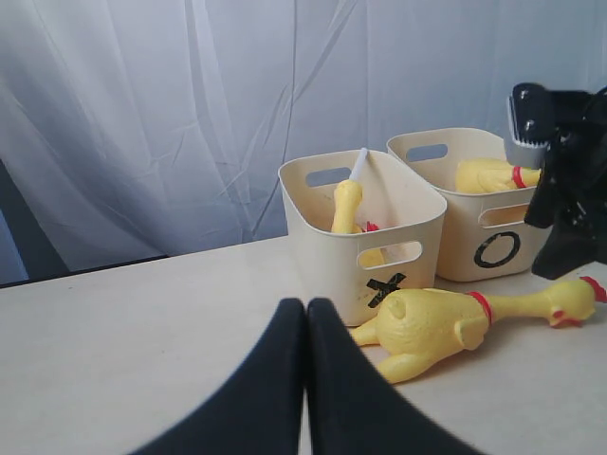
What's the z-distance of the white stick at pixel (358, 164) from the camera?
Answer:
71.7 cm
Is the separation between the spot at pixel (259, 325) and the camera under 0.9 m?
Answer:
yes
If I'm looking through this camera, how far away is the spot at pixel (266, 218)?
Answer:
94.3 cm
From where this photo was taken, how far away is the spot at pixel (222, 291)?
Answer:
66.8 cm
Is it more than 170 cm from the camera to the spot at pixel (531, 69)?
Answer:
no
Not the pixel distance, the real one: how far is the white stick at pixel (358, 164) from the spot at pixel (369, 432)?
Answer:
66.5 cm
